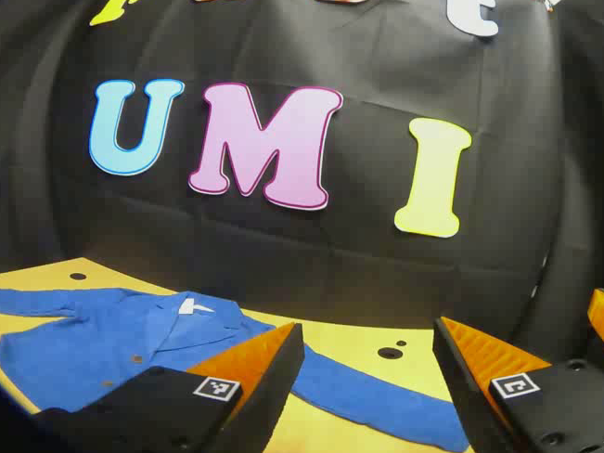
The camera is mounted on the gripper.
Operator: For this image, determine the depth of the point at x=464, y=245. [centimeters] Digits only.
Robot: 64.5
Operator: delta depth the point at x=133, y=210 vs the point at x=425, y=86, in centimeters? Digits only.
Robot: 14.6
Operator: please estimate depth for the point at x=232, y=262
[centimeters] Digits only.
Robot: 73.2
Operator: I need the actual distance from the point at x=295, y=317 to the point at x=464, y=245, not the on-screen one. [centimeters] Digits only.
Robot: 47.3
